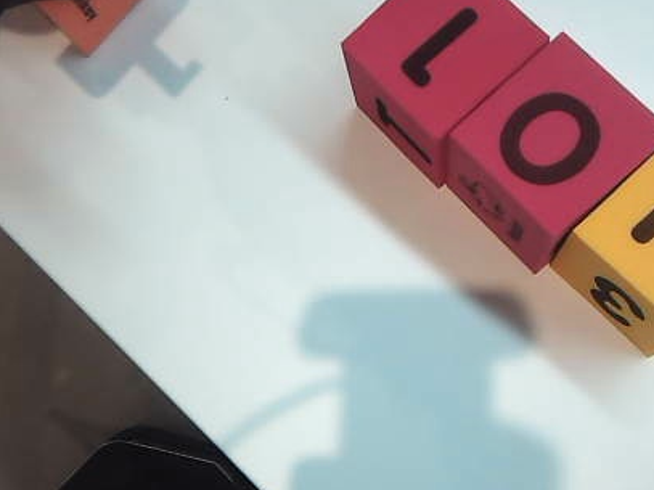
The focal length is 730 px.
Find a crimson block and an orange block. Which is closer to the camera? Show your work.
Crimson block: pixel (556, 137), depth ≈ 23.7 cm
Orange block: pixel (85, 20), depth ≈ 30.7 cm
Depths: 23.7 < 30.7
Answer: crimson block
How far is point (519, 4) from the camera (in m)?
0.299
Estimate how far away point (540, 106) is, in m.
0.239
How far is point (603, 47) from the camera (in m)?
0.291
